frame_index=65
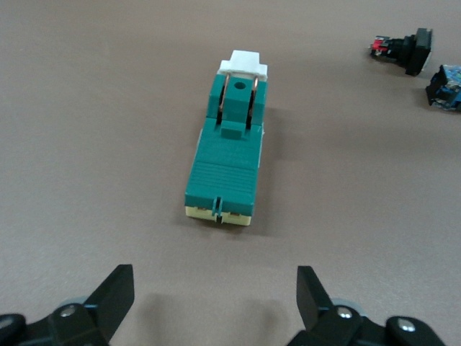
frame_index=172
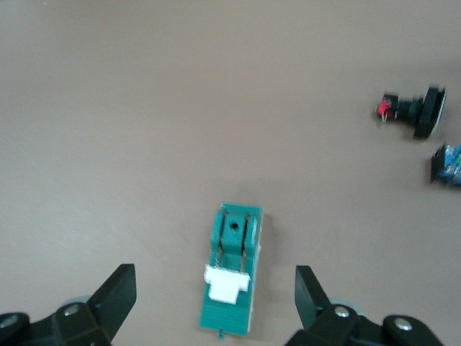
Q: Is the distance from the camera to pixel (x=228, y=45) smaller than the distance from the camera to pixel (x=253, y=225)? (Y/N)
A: N
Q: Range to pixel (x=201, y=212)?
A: 12.7 in
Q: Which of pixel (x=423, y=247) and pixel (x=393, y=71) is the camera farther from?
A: pixel (x=393, y=71)
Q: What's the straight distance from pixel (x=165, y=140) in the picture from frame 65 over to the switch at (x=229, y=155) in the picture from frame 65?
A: 2.8 in
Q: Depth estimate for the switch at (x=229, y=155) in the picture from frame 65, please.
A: 7.4 in
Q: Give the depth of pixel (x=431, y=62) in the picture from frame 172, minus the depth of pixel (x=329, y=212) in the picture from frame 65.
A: 6.3 in
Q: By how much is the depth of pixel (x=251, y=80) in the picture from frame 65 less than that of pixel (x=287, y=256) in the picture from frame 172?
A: 3.1 in
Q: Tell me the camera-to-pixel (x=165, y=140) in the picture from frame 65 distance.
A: 9.1 in
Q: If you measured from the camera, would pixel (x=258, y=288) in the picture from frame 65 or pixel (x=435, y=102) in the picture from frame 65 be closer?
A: pixel (x=258, y=288) in the picture from frame 65
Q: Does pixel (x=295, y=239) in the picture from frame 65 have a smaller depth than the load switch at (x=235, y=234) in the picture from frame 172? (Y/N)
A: Y
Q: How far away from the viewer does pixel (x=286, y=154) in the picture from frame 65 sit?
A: 9.2 in
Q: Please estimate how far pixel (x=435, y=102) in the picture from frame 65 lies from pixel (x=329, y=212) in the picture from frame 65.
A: 7.7 in
